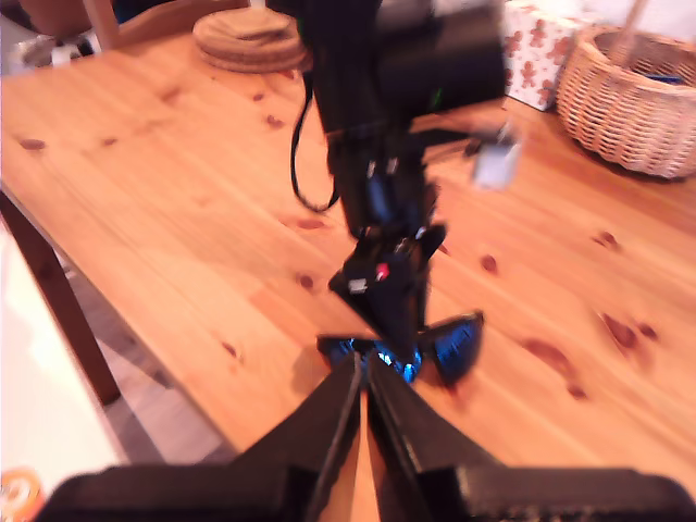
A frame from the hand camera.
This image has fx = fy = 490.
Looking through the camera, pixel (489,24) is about 0.256 meters away.
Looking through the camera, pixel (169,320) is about 0.417 meters away.
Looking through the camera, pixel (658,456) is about 0.359 meters away.
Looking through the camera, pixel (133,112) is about 0.669 meters away.
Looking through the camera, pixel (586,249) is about 0.526 meters away.
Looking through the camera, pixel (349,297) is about 0.305 meters away.
